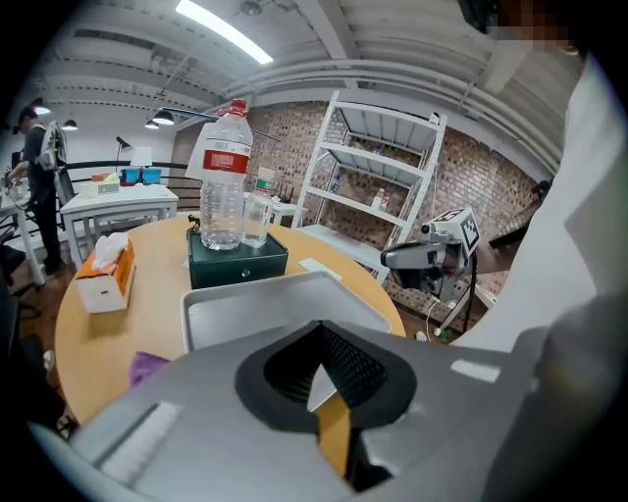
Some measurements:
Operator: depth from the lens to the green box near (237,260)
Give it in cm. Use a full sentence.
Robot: Measured from the camera, the green box near (237,260) is 30.7 cm away.
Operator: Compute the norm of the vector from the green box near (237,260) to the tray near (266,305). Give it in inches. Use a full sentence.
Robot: Measured in 3D, the distance from the green box near (237,260) to the tray near (266,305) is 4.7 in.
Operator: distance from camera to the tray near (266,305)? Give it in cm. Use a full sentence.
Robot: From where the picture was taken, the tray near (266,305) is about 28.9 cm away.
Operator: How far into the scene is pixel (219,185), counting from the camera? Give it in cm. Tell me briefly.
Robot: The camera sees pixel (219,185) at a depth of 24.8 cm.
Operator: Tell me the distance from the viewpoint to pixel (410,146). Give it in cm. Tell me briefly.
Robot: From the lens, pixel (410,146) is about 116.1 cm away.
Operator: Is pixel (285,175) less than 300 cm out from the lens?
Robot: Yes.
